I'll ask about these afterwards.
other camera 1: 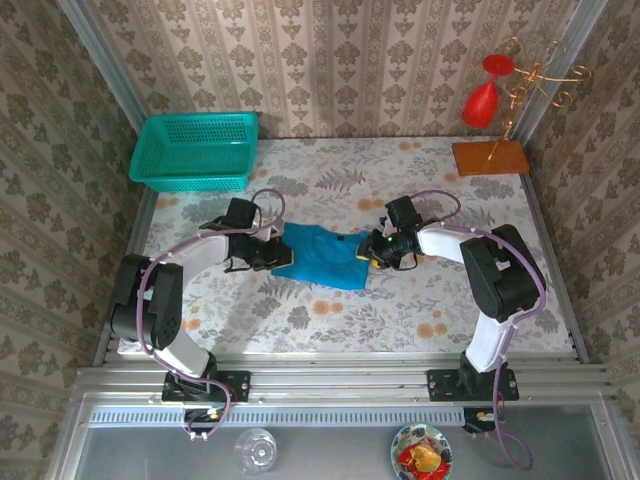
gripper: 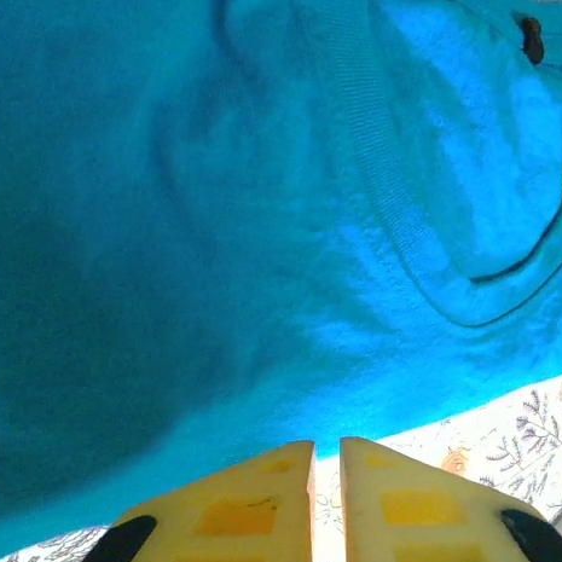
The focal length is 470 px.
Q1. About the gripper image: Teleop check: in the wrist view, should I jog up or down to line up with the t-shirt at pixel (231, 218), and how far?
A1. Up 3.7 centimetres.

